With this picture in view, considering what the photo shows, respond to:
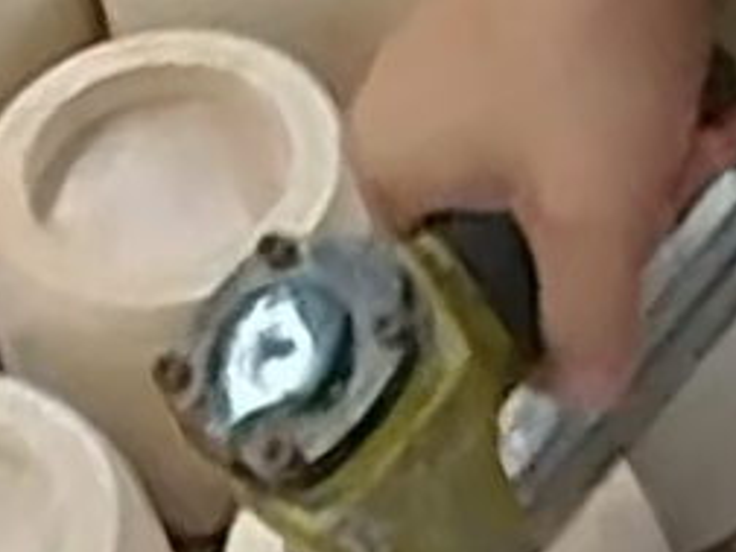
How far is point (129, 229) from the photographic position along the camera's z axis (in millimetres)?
710

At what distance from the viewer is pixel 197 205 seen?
71.4 centimetres

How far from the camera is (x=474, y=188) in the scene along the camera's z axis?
1.658 ft

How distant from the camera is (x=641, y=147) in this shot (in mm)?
489

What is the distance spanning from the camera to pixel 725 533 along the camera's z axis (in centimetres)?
74.4

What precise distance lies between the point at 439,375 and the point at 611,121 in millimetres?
67

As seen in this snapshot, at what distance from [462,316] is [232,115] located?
0.260m

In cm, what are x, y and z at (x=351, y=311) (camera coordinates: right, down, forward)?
(-0.4, 0.8, 48.5)

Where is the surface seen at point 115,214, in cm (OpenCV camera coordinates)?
(-8.1, -2.0, 71.7)

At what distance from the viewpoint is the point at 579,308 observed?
50.4 cm

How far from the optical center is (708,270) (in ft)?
1.971

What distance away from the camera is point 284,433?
476mm

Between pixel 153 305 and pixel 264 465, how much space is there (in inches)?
8.46

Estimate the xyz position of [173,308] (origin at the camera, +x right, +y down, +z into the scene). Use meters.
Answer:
(-0.059, 0.010, 0.683)

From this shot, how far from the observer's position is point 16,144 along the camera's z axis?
2.406 ft
